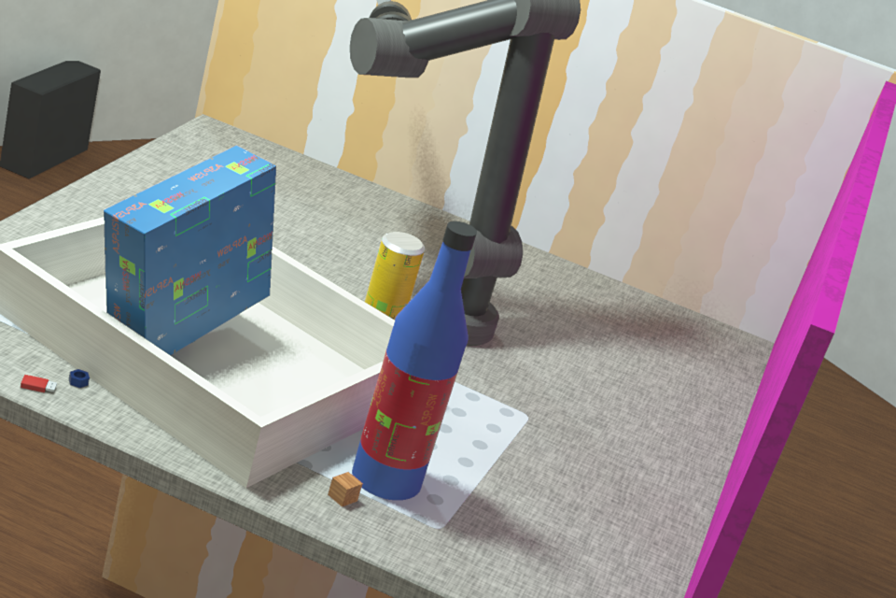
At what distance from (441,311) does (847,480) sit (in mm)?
2564

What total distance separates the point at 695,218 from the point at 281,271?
635mm

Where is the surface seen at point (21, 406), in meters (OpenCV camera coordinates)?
(-0.435, 0.110, 1.523)

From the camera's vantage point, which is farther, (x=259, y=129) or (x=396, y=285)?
(x=259, y=129)

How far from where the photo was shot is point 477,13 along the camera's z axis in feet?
5.683

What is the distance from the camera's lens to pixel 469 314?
6.152 feet

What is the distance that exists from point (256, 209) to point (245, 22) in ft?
2.178

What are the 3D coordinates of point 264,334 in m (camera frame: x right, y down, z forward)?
(-0.217, 0.042, 1.763)

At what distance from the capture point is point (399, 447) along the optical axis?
1515 millimetres

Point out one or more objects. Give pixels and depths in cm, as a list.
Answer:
- box [191,249]: 158.0 cm
- nut [78,378]: 156.9 cm

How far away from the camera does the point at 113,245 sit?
154.4 centimetres

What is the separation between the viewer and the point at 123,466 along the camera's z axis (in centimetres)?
150.7

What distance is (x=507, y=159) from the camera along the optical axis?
179.3 cm

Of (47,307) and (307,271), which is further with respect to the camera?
(307,271)

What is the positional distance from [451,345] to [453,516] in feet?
0.650

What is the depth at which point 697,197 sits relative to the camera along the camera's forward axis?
2089 millimetres

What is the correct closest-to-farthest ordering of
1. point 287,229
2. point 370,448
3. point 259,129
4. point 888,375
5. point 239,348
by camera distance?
point 370,448 < point 239,348 < point 287,229 < point 259,129 < point 888,375

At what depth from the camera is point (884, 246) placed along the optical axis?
4181 mm
